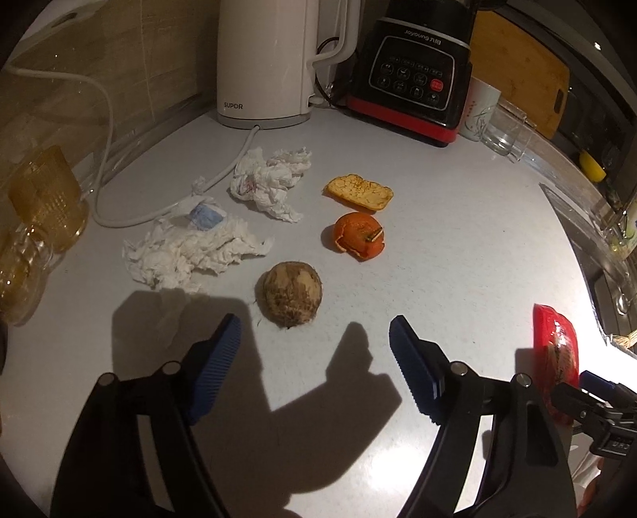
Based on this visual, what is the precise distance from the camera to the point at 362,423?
0.354 ft

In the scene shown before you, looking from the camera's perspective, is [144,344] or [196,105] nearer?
[144,344]

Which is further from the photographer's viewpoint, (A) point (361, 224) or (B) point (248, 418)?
(A) point (361, 224)

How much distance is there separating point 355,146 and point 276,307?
242mm

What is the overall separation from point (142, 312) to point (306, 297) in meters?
0.111

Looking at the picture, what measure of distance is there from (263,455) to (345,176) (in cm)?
22.4

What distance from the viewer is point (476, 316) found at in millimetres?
153

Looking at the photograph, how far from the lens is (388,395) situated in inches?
4.65

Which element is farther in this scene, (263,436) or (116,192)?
(116,192)

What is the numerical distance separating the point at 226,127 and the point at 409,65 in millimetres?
284

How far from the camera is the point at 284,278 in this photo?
5.02 inches

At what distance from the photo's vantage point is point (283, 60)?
0.742 ft

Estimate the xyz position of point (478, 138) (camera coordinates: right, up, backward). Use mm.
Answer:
(352, 258, -391)

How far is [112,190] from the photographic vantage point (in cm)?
20.3

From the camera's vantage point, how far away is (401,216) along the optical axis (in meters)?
0.209

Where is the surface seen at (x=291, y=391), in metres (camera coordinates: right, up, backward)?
(-0.012, -0.070, -0.117)

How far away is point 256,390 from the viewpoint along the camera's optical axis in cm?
11.5

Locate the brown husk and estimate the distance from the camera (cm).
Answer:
(293, 297), 12.3 cm
